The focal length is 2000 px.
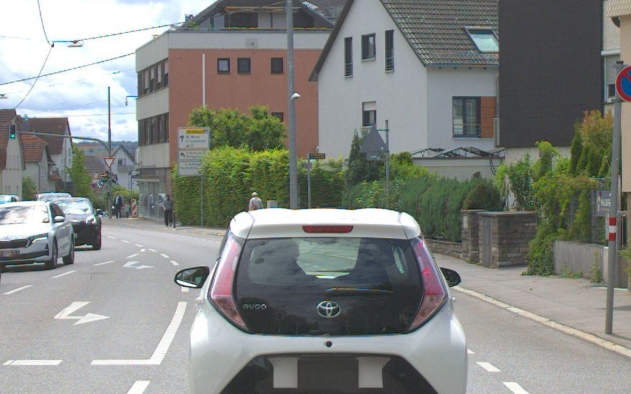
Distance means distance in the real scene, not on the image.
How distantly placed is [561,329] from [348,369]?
13532 mm

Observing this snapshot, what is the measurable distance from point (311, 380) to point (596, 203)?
2266 cm

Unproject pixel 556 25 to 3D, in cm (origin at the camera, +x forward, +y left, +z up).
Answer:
(5606, -678, 478)

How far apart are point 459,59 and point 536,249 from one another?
1530 inches

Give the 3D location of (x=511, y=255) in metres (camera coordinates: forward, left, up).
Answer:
(41.33, -4.04, -1.21)

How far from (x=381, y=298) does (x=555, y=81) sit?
151 feet

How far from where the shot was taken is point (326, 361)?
10.8 m

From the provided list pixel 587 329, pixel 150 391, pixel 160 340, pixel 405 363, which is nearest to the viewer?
pixel 405 363

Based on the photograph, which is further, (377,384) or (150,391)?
(150,391)

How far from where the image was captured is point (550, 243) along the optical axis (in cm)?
3646

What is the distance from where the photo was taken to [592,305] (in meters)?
27.9

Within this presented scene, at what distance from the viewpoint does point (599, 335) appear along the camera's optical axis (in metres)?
22.4

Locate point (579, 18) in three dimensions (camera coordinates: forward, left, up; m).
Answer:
(54.77, -7.24, 4.87)

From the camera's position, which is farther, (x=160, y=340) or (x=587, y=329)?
(x=587, y=329)

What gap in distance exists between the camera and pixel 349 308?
1091cm

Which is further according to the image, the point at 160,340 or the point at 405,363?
the point at 160,340

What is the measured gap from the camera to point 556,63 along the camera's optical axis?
56.1 m

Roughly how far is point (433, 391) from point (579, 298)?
61.3 feet

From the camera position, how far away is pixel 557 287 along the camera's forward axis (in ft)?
108

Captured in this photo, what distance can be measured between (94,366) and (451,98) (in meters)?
62.2

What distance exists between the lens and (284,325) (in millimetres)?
10924

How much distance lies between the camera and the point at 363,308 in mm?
10911

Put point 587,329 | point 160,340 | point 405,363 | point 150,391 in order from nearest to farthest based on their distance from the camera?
point 405,363 → point 150,391 → point 160,340 → point 587,329
